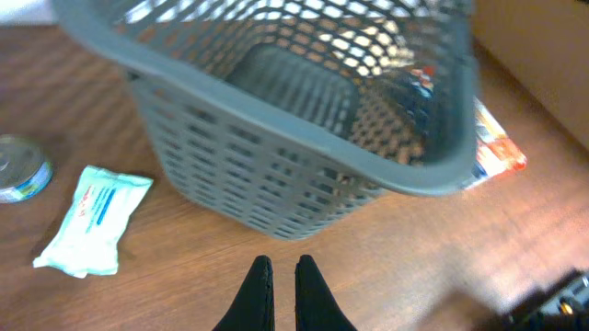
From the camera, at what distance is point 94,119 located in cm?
44.4

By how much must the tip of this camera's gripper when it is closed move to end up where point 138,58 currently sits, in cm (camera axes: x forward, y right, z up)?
(6.6, -8.4, 9.2)

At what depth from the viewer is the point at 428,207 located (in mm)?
527

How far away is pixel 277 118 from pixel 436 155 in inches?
4.74

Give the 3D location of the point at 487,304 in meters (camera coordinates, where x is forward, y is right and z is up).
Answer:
(0.457, 0.297, -0.215)

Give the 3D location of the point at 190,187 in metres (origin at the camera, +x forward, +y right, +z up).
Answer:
(0.346, -0.122, -0.024)

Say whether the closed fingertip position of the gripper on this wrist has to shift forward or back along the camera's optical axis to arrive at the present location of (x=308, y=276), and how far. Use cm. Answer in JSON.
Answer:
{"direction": "back", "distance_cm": 1.7}

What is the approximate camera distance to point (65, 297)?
324 mm

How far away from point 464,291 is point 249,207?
1.215 ft

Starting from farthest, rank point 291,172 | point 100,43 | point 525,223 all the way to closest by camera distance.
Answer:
point 525,223 > point 291,172 > point 100,43

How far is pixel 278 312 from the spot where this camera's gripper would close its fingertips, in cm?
31.7

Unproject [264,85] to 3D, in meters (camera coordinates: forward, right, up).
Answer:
(0.544, -0.056, 0.146)

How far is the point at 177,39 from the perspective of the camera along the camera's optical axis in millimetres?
340

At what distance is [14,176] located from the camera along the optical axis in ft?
1.130

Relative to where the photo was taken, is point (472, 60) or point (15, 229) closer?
point (472, 60)

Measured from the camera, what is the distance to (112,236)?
0.350 m

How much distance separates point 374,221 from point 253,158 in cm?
31.3

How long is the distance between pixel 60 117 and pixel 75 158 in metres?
0.078

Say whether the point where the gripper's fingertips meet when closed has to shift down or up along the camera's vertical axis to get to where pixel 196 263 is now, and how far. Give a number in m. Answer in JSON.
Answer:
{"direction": "down", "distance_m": 0.090}

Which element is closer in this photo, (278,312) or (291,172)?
(291,172)

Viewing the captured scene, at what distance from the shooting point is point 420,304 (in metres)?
0.428

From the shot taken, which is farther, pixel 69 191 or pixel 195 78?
pixel 69 191

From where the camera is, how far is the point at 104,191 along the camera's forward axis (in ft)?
1.200

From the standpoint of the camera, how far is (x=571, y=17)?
0.706m

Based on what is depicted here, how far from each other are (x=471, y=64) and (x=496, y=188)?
1.446 ft

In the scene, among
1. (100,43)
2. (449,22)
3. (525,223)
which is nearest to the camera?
(100,43)

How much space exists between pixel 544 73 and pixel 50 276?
110.7 cm
